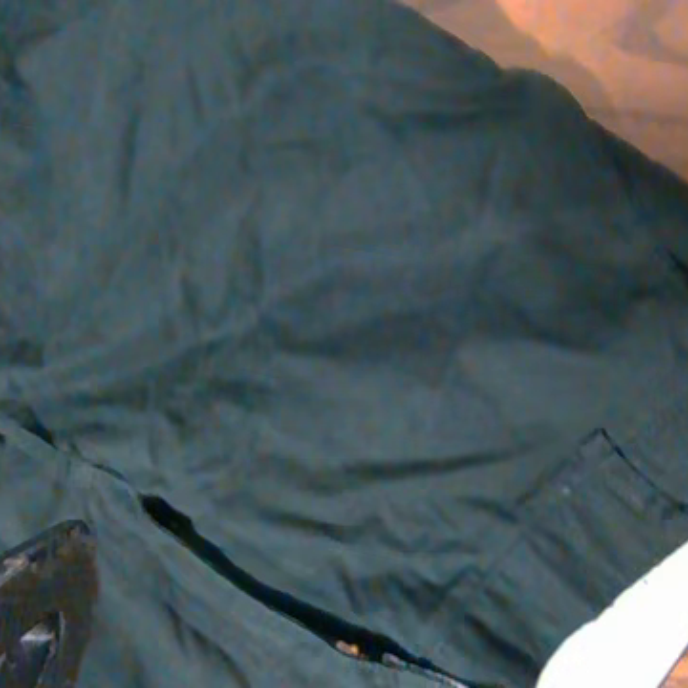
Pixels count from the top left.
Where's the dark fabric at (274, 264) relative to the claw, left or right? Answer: left
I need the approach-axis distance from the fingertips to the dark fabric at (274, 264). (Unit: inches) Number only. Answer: 7.6
